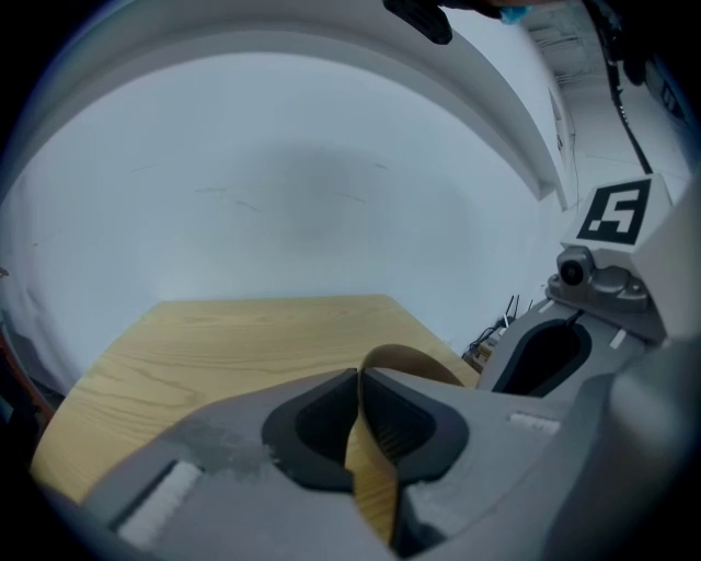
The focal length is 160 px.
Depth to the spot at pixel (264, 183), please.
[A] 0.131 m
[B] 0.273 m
[B]
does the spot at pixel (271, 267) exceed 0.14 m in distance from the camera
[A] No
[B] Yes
[B]
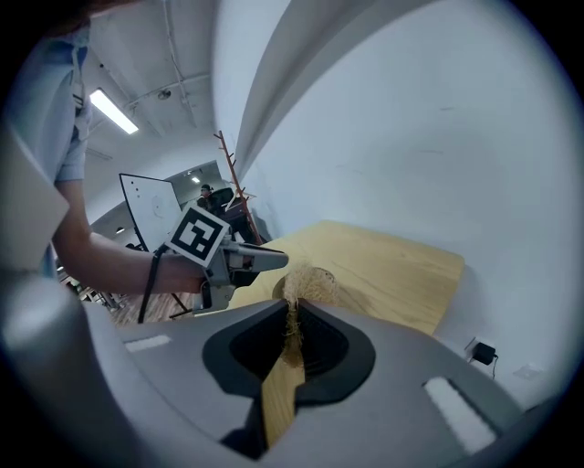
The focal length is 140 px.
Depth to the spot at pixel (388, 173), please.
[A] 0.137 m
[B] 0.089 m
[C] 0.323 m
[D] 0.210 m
[C]
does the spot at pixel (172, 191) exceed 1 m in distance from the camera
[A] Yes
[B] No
[A]
